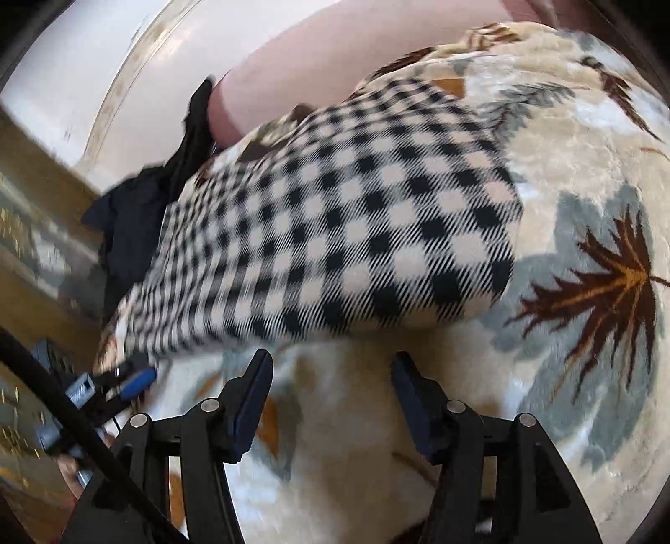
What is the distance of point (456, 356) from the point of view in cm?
10.9

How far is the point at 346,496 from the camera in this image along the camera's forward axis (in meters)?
0.098

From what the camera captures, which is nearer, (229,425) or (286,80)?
(229,425)

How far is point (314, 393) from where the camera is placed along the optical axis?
0.450 ft

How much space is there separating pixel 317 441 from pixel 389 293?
88mm

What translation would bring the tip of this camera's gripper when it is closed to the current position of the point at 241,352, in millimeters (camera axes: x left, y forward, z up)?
(67, 49, -11)

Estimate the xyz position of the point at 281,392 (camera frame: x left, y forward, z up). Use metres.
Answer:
(0.030, 0.148, -0.064)

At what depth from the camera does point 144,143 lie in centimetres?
72.3

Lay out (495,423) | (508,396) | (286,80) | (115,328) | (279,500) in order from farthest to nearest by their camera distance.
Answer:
(115,328) → (286,80) → (279,500) → (508,396) → (495,423)

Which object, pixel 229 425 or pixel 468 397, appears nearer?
pixel 229 425

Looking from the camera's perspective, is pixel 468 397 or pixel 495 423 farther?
pixel 468 397

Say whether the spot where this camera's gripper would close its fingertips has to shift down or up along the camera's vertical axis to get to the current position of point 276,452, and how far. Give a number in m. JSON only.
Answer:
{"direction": "down", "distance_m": 0.063}

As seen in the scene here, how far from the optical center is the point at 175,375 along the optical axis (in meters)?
0.219

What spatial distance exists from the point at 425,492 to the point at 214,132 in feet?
2.339

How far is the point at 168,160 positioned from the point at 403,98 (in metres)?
0.641

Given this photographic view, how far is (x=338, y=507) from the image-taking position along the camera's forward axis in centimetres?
9.6

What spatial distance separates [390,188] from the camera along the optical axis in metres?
0.140

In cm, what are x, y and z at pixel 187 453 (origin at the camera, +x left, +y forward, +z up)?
(3.9, 5.1, -4.5)

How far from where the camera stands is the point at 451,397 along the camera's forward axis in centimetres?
10.1

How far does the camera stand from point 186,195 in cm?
48.9

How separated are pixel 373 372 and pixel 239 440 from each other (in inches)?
3.07

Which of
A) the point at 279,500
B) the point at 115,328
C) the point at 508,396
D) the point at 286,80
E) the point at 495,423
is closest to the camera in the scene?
the point at 495,423

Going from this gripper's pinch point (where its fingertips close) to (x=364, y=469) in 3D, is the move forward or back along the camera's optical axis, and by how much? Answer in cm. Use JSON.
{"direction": "back", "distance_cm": 2.7}

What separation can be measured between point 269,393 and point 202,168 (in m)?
0.539

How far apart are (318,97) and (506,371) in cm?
52.4

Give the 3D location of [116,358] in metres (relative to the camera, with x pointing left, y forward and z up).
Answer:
(0.449, 0.387, -0.147)

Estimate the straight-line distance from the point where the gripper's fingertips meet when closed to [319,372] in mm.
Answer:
19
